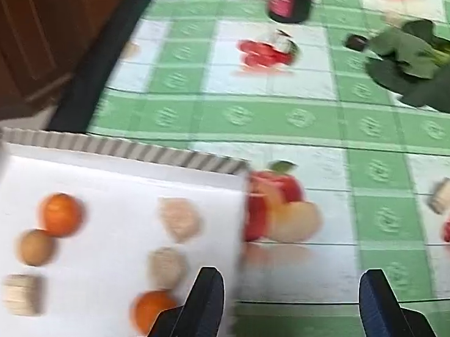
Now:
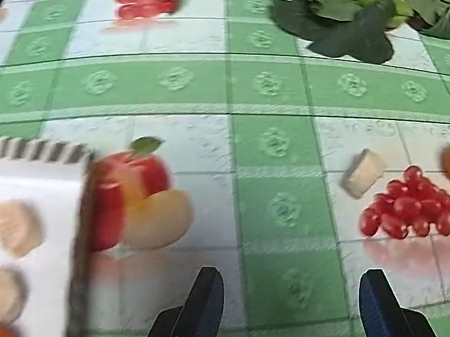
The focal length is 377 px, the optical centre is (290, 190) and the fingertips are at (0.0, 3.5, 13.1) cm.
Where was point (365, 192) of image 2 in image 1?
[445, 210]
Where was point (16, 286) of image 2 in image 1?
[180, 264]
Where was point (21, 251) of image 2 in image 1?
[185, 238]
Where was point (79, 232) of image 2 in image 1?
[242, 226]
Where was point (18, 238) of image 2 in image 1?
[184, 227]
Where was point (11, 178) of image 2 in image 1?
[174, 182]
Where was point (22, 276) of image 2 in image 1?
[184, 257]
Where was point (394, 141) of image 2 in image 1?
out of view
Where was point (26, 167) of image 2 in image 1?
[191, 173]
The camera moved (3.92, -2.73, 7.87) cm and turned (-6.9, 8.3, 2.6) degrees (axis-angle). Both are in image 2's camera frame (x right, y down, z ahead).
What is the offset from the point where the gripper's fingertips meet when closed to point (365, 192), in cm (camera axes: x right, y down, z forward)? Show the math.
Match in image 1: (445, 210)
Lens distortion: noticeable, but triangulation still works here
Without the rotation = (445, 210) rotated by (6.9, -8.3, -2.6) degrees = (384, 159)
Disparity in y = 159 - 192 = -33 px
Pixels from centre = 159 - 190 = -31 px
Depth = (focal length · move down - pixels from centre · move ahead) / disparity = (377 · (-2.73) - (-31) · 7.87) / (-33) = (-1029.21 - (-243.97)) / (-33) = -785.24 / (-33) = 23.8 cm
Right of the camera = (x - centre x) · depth / focal length = (365 - 290) · 23.8 / 377 = 4.7 cm
Down from the camera = (y - centre y) · depth / focal length = (192 - 190) · 23.8 / 377 = 0.1 cm
Offset = (right, down, depth) - fingertips = (4.7, 0.1, 23.8) - (0.0, 3.5, 13.1) = (4.7, -3.4, 10.7) cm
Is that point where the fingertips would close? no
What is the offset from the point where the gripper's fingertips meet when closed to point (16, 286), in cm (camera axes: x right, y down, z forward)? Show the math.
Match in image 1: (180, 264)
Lens distortion: too large to triangulate
Depth ≈ 15.7 cm
Right of the camera ≈ -14.5 cm
Down from the camera ≈ 5.1 cm
Offset = (right, down, depth) - fingertips = (-14.5, 5.1, 15.7) - (0.0, 3.5, 13.1) = (-14.5, 1.6, 2.6) cm
Is that point where the fingertips would close? no
